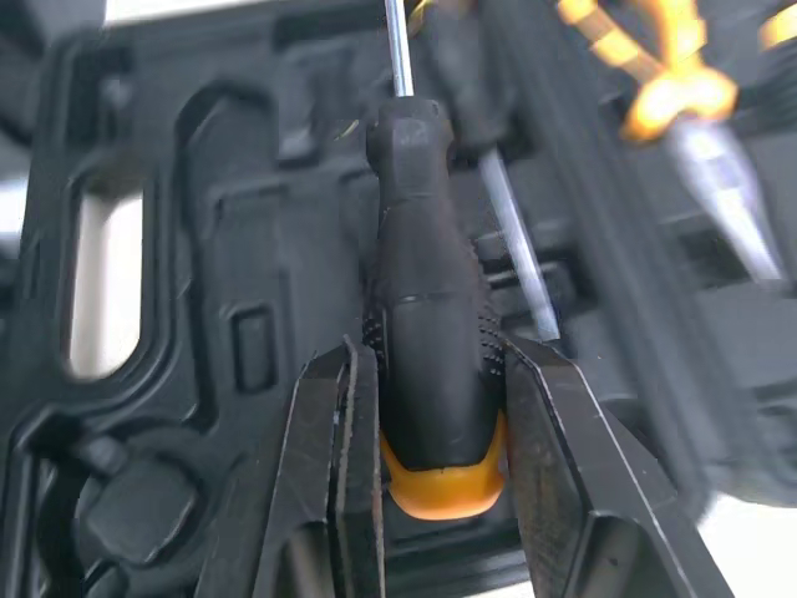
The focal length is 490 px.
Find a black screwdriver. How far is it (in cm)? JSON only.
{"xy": [430, 338], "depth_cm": 8.6}
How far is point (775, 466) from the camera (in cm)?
12.5
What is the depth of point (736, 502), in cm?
14.1
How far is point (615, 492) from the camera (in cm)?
5.8
